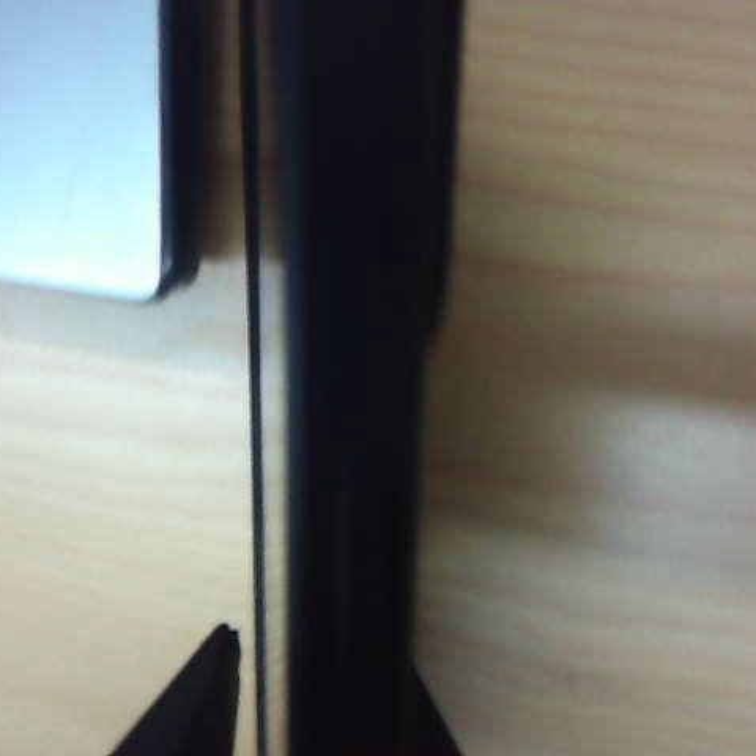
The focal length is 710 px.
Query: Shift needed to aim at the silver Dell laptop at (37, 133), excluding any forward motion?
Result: 4.1 cm left, 5.7 cm up
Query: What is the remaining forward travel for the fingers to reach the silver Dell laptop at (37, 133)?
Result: 4.5 cm
